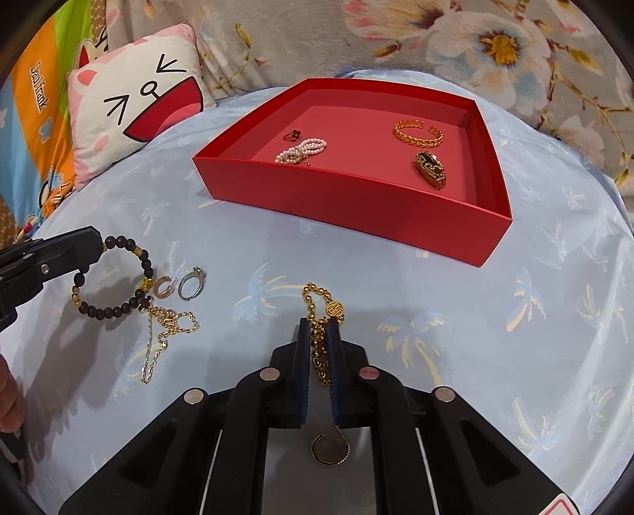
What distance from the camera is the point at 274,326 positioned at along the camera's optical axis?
132 mm

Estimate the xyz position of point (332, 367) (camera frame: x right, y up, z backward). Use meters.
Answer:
(0.005, -0.038, -0.087)

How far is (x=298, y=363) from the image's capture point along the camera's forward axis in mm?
87

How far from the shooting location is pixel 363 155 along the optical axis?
9.03 inches

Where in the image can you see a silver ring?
(191, 283)

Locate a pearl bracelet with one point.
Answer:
[301, 151]

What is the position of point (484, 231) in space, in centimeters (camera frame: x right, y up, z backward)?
(9.9, 2.1, -12.2)

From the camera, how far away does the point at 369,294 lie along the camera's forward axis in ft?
0.463

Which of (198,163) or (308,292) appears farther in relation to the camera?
(198,163)

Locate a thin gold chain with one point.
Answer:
(167, 333)

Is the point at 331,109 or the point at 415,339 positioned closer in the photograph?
the point at 415,339

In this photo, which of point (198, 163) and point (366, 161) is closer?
point (198, 163)

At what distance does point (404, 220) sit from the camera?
145 mm

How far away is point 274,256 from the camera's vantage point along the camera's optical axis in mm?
164

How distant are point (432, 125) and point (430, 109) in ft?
0.088

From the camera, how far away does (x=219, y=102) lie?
0.455 meters

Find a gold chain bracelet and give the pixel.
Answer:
(313, 295)

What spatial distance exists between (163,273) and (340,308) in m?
0.134

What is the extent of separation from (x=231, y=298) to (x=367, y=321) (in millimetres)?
83

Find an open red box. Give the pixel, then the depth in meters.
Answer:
(349, 190), 0.145 meters

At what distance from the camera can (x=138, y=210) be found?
0.221 metres

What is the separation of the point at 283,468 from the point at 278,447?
0.011 meters

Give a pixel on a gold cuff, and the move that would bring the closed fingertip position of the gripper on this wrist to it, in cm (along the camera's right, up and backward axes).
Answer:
(418, 134), offset (12.0, 19.7, -12.0)
